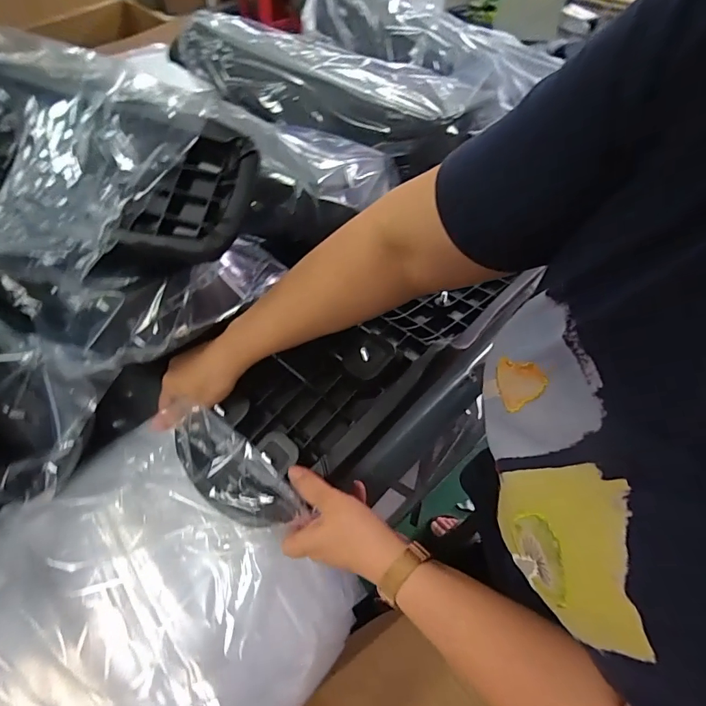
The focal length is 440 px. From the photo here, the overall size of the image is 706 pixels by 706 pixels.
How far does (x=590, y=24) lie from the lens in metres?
1.22

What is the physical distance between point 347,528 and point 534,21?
4.424 feet

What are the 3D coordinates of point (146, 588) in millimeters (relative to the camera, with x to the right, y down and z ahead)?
(-199, 226, 384)

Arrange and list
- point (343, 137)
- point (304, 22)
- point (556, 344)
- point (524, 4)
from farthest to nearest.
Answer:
1. point (524, 4)
2. point (304, 22)
3. point (343, 137)
4. point (556, 344)

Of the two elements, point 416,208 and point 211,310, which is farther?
point 211,310

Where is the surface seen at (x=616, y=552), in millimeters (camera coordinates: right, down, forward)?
(124, 97, 217)

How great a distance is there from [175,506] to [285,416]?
0.14 m

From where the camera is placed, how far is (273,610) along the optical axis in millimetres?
400

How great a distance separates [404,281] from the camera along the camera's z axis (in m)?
0.38

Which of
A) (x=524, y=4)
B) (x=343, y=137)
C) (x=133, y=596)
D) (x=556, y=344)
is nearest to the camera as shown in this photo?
(x=556, y=344)

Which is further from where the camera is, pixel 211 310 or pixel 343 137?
pixel 343 137

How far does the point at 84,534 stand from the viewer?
40.1 cm

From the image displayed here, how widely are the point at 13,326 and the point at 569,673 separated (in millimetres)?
572

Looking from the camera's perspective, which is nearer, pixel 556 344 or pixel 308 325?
pixel 556 344

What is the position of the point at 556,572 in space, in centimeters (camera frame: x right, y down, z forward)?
(10.7, 11.8, 23.7)

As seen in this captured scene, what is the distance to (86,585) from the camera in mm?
375

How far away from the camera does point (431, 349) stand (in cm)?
43.1

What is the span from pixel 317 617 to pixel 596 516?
31.4 cm

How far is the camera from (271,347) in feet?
1.35

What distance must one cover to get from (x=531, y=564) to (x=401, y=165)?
54.3 centimetres

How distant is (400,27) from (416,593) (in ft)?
2.84

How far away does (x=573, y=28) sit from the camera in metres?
1.21

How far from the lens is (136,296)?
0.40 m
